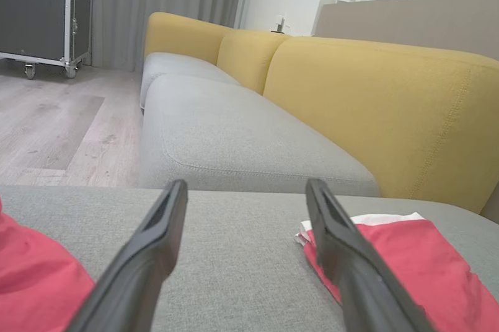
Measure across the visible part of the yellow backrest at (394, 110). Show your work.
Actual span ≈ 41.9 cm
Endpoints: (381, 190), (406, 46)
Span in pixels = √((406 − 381)² + (190 − 46)²) = 146 px
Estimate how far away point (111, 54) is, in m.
3.186
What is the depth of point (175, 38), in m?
2.550
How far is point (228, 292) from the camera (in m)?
0.247
